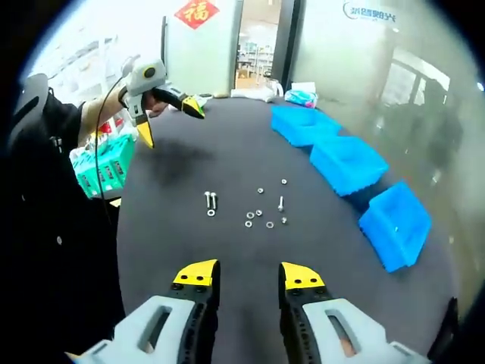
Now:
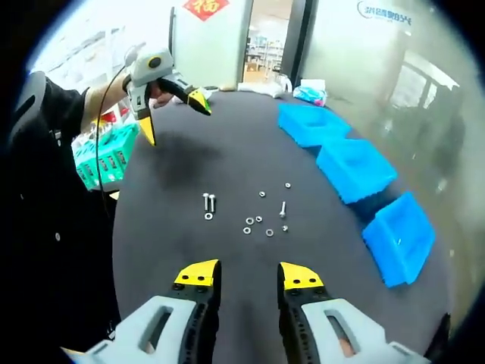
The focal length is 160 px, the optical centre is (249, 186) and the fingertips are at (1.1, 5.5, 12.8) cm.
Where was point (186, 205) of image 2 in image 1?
[189, 204]
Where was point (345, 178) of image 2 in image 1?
[339, 172]
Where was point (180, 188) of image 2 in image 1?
[181, 189]
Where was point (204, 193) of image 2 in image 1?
[205, 192]
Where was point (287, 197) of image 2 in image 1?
[284, 192]
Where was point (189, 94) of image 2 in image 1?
[182, 100]
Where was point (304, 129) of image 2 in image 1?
[296, 129]
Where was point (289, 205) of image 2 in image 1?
[286, 200]
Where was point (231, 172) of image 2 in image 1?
[229, 173]
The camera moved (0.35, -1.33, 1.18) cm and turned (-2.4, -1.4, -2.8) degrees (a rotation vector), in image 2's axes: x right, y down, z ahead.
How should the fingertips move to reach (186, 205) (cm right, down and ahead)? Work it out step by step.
Same point in image 1: (189, 204)
Lens distortion: small
With the camera's turn undone = (189, 204) rotated by (2.4, 1.4, 2.8) degrees = (193, 194)
Disparity in y = 194 − 205 = -11 px
Pixels from centre = 194 − 186 = 8 px
Depth = (focal length × move down − pixels from centre × move ahead) ÷ disparity = (160 × (-1.33) − 8 × 1.18) ÷ (-11) = (-212.8 − 9.44) ÷ (-11) = -222.24 ÷ (-11) = 20.2 cm
Right of the camera ≈ -8.5 cm
Down from the camera ≈ 2.6 cm
From the fingertips = (right, down, depth) − fingertips = (-8.5, 2.6, 20.2) − (1.1, 5.5, 12.8) = (-9.6, -2.9, 7.4) cm
Between the fingers? no
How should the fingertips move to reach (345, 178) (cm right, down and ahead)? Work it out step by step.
Same point in image 1: (339, 172)
Lens distortion: too large to triangulate
Depth by eye ≈ 22.0 cm
Right of the camera ≈ 15.1 cm
Down from the camera ≈ -1.3 cm
From the fingertips = (right, down, depth) − fingertips = (15.1, -1.3, 22.0) − (1.1, 5.5, 12.8) = (14.0, -6.8, 9.2) cm
Between the fingers? no
